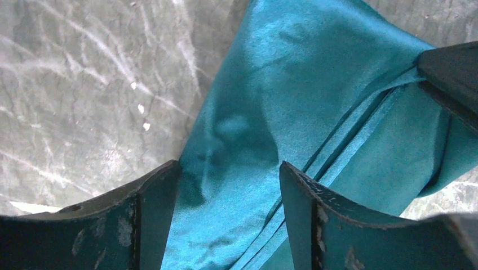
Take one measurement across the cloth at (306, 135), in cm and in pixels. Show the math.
Physical size ~ 17.5 cm
Edge pixels: (190, 135), (473, 135)
Apparent size = 473 - 190 = 283 px
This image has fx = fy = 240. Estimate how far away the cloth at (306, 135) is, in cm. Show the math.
Distance from the camera = focal length * physical size / apparent size = 240 * 17.5 / 283 = 14.8 cm
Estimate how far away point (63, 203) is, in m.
0.154
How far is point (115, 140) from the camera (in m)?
0.142
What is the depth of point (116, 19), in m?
0.119
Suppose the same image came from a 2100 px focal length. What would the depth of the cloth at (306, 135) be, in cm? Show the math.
Distance from the camera = focal length * physical size / apparent size = 2100 * 17.5 / 283 = 129.9 cm
